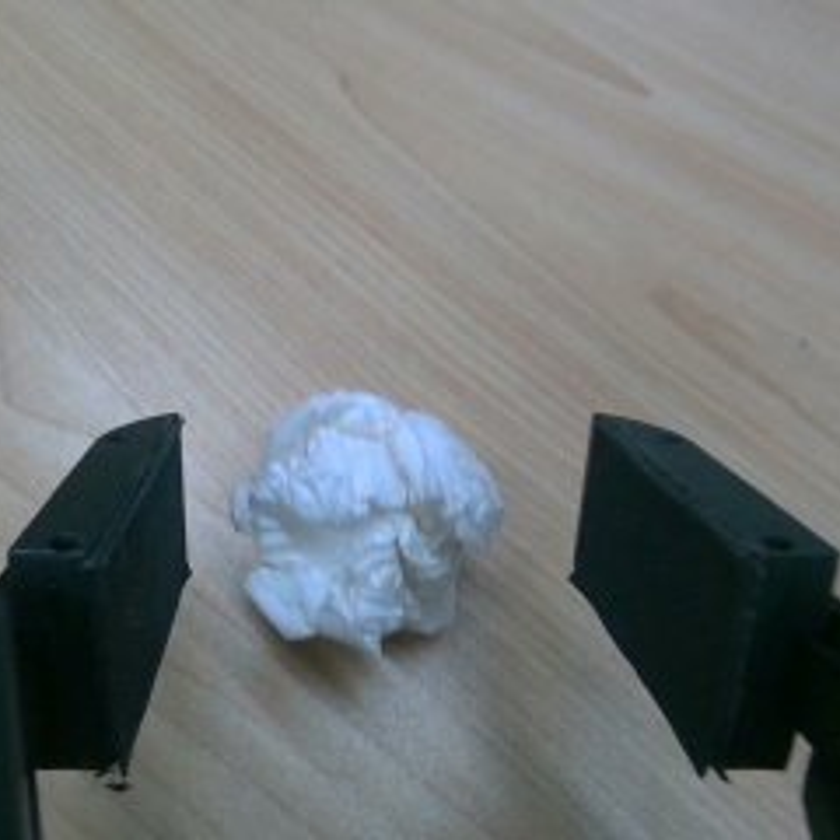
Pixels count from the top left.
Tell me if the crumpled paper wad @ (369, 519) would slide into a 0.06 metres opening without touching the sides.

yes

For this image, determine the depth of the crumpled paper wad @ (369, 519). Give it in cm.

It's roughly 9.9 centimetres from the lens.

